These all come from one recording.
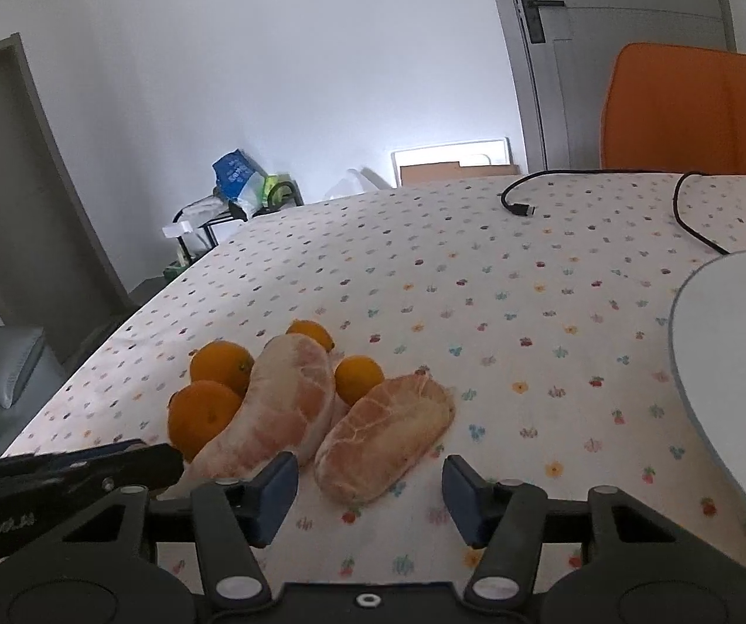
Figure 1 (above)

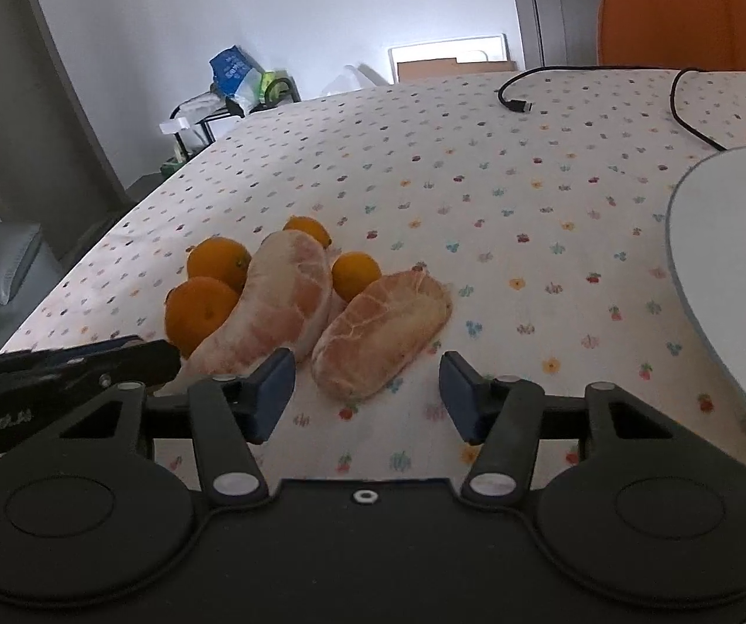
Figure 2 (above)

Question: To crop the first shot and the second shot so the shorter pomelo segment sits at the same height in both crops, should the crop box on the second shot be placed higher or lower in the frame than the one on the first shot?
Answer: Higher

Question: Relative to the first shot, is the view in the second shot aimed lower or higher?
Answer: Lower

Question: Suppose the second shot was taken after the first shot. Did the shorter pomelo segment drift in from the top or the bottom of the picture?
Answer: The bottom

